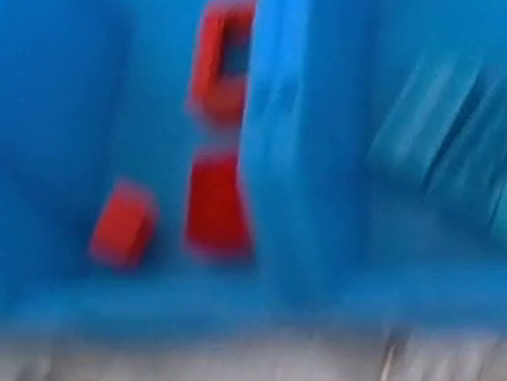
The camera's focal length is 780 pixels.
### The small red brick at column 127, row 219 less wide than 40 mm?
Yes

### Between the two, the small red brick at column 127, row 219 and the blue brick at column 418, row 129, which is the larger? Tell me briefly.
The blue brick.

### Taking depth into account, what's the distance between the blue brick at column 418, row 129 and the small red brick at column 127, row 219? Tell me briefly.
roughly 150 mm

